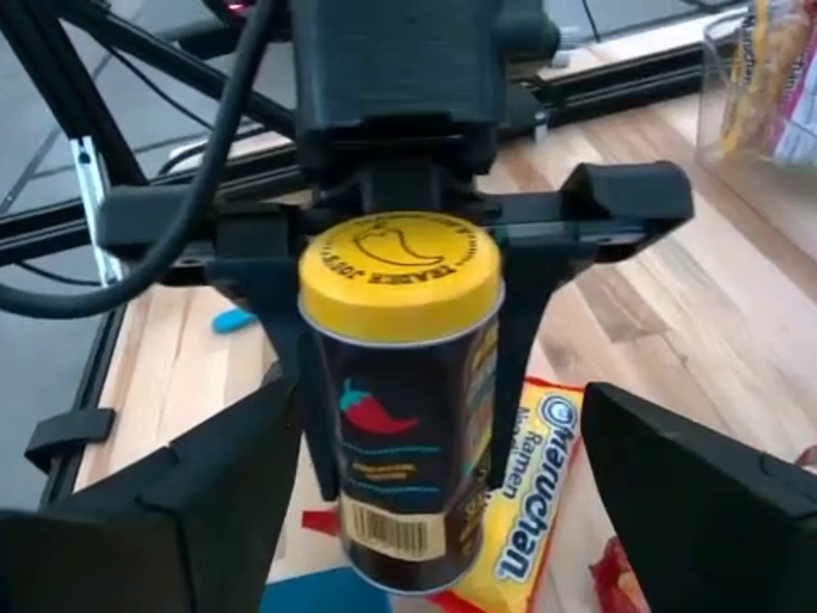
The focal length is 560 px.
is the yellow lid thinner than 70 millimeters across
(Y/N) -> Y
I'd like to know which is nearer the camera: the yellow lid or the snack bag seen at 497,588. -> The yellow lid
